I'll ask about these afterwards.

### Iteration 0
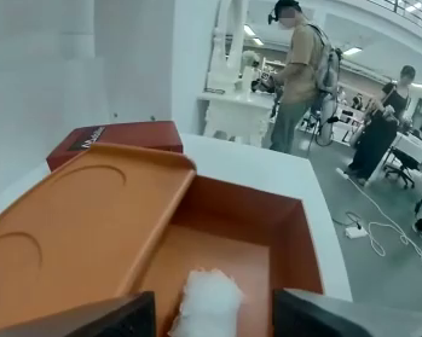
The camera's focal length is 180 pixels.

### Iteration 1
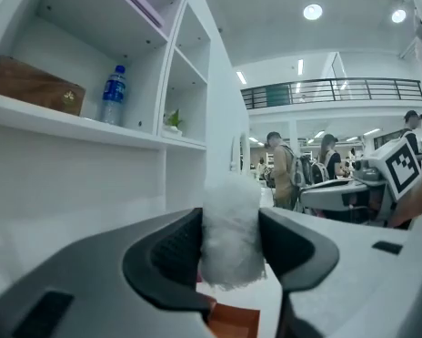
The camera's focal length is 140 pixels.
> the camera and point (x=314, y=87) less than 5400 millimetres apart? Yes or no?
yes
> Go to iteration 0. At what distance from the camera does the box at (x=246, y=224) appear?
205 millimetres
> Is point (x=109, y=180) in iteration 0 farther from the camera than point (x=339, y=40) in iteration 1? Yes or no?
no
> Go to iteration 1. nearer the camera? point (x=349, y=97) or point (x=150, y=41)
point (x=150, y=41)
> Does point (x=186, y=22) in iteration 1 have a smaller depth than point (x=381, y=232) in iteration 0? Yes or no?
yes
